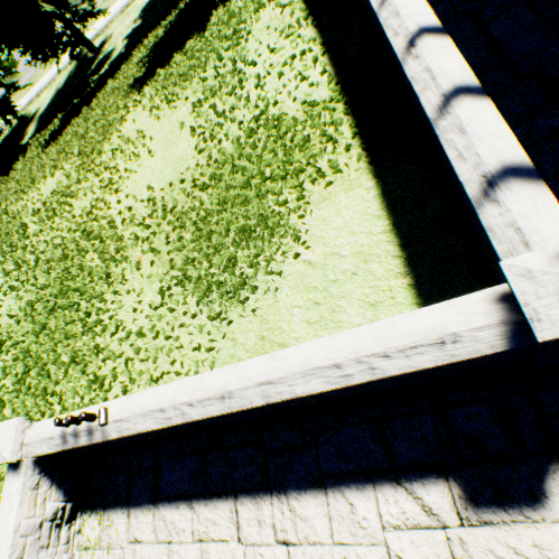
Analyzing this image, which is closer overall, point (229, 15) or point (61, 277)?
point (61, 277)

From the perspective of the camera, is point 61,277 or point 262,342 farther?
point 61,277

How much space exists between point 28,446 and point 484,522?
13.7 ft

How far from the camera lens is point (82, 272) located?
6181 mm

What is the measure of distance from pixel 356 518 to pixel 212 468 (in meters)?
1.41

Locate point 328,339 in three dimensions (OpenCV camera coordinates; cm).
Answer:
(32, 42, 245)

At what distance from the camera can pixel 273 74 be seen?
19.1ft

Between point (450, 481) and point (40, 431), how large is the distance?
3.82 m

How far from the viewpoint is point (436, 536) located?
7.81 ft

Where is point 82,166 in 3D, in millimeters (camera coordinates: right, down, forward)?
(-4819, -2729, 8482)

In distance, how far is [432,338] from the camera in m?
2.11

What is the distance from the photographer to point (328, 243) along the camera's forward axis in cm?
383

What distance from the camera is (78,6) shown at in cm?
1348

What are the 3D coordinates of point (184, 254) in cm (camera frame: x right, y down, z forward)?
(-133, -33, 485)

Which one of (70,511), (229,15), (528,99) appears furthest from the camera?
(229,15)

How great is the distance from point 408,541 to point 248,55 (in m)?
7.21

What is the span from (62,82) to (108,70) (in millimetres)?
5083

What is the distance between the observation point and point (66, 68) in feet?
56.2

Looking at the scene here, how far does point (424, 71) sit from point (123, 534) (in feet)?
16.7

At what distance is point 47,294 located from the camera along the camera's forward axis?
6418 mm

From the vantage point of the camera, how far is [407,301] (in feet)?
10.5

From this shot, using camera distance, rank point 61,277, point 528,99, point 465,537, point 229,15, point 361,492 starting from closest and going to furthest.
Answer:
point 465,537 → point 361,492 → point 528,99 → point 61,277 → point 229,15

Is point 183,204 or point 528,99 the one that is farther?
point 183,204
